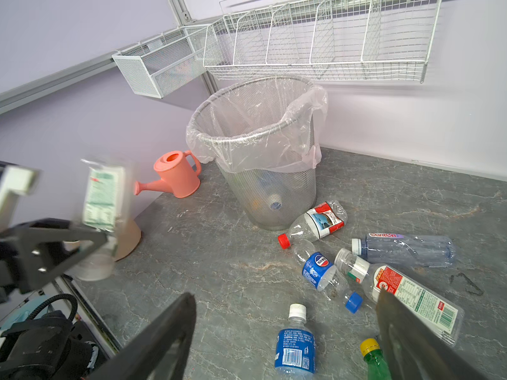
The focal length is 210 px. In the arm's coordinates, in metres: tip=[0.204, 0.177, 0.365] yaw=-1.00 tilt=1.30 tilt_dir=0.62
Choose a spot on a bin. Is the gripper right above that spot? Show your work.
Bin: at (284, 197)
Where the gripper would land: below the image
Error right in the image ≈ -0.045 m
Error up in the image ≈ 0.295 m
Image right, in the arm's axes = (cos(yaw), sin(yaw)) = (cos(-1.00), sin(-1.00)) = (0.540, -0.841)
Image up, in the arm's axes = (-sin(yaw), cos(yaw)) = (0.841, 0.540)
Move = error right × image right + error up × image up = -0.045 × (0.540, -0.841) + 0.295 × (0.841, 0.540) = (0.224, 0.197) m
Target = tip + move = (0.204, 0.177) + (0.224, 0.197) = (0.428, 0.374) m
Length of the move = √(0.224² + 0.197²) = 0.298 m
Lined up (within 0.02 m)? 0.298 ≥ 0.02, so no
